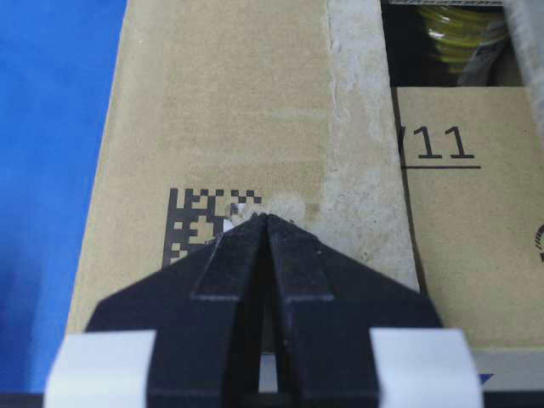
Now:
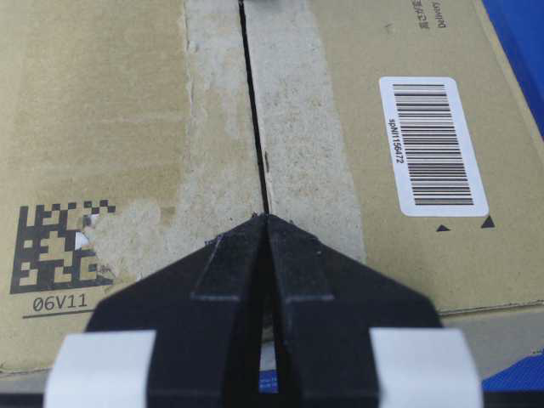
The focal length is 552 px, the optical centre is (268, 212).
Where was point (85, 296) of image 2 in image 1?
hidden
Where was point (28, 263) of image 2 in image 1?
[178, 244]
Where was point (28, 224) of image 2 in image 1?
[178, 206]
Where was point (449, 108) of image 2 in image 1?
out of view
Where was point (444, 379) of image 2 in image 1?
on the gripper
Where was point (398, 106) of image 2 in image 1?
out of view
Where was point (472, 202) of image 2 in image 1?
out of view
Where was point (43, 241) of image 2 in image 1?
[193, 225]
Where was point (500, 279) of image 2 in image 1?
out of view
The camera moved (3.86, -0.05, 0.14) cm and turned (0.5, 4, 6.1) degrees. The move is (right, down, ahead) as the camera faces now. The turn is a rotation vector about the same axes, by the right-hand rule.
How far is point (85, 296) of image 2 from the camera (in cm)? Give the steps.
Same point in image 1: hidden, so can't triangulate
Estimated depth: about 17.7 cm
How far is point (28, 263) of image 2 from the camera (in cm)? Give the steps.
Same point in image 1: (178, 244)
Lens distortion: small
With the camera's turn undone = (178, 244) rotated by (-0.5, -4, -6.1) degrees = (142, 261)
Disparity in x = 142 - 28 = 114 px
Pixels from centre = 142 - 268 = -126 px
Depth = (focal length * move right - pixels from centre * move ahead) / disparity = (552 * 3.86 - (-126) * 0.14) / 114 = (2130.72 - (-17.64)) / 114 = 2148.36 / 114 = 18.8 cm
